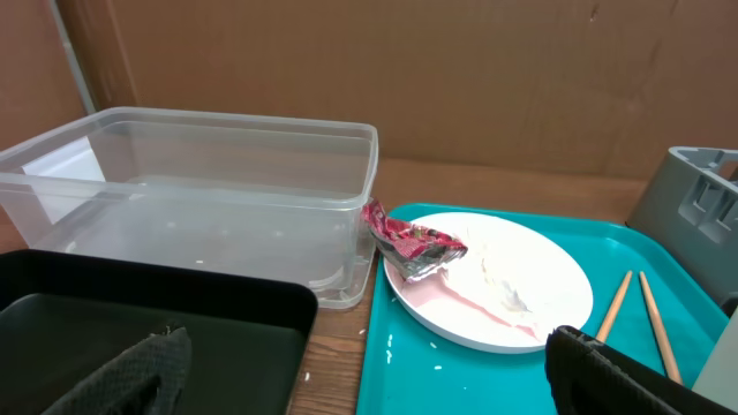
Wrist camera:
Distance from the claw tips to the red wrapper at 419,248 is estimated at 0.220 m.
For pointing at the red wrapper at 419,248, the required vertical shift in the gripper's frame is down.
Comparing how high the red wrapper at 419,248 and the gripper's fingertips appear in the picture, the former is higher.
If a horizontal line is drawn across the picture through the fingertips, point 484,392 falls below it.
